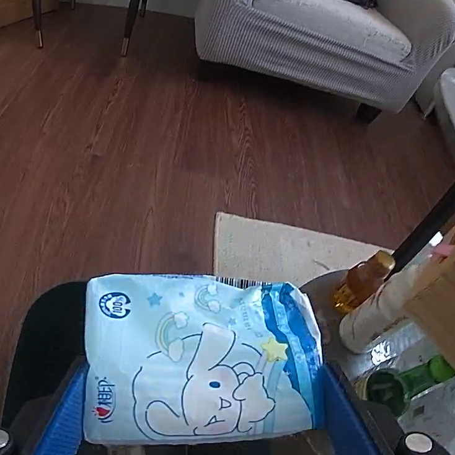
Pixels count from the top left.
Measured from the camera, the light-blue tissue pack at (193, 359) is 110 millimetres away.
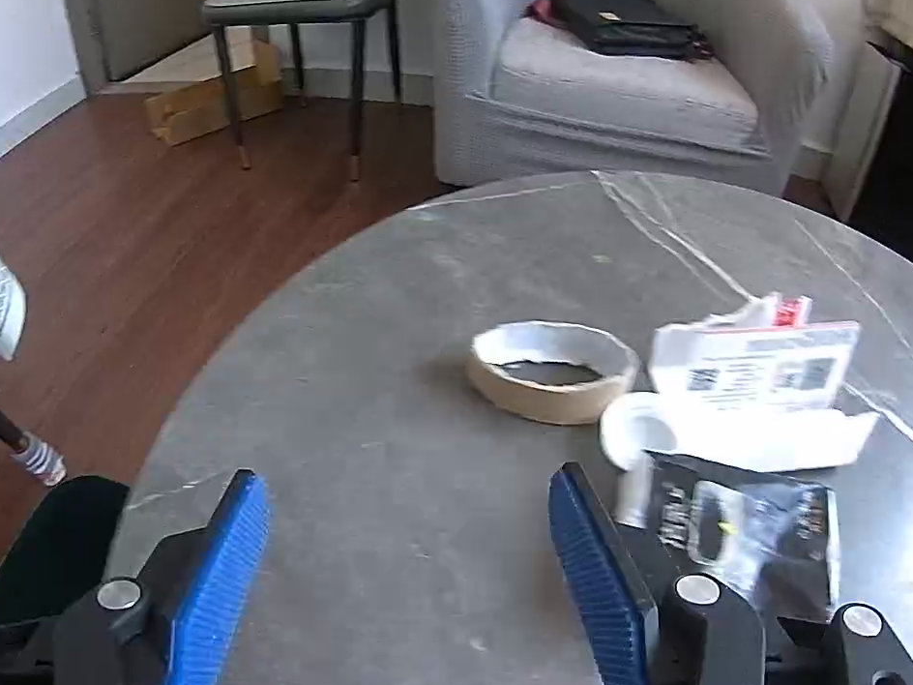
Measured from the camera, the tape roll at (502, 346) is 220 millimetres away.
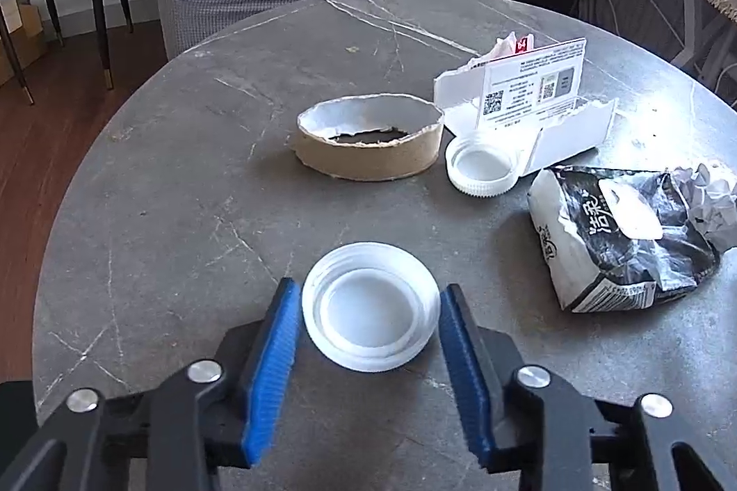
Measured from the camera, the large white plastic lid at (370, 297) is 128 millimetres away.
